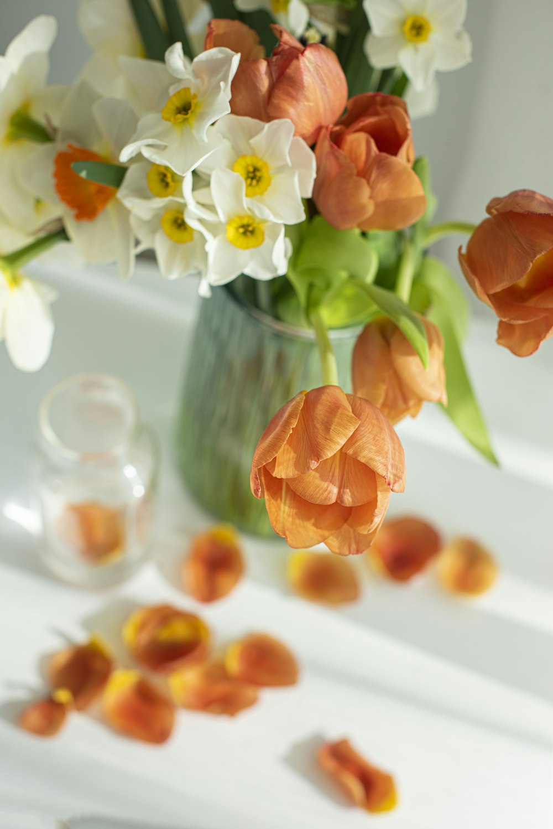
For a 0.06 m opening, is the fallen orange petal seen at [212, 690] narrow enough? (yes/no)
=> Yes.
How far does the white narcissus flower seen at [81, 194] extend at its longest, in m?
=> 0.08
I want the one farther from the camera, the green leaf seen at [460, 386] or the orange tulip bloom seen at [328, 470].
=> green leaf
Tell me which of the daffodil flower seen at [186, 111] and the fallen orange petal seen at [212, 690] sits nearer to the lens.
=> daffodil flower
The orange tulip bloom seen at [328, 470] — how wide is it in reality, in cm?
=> 6
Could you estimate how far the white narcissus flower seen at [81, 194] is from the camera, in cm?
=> 52
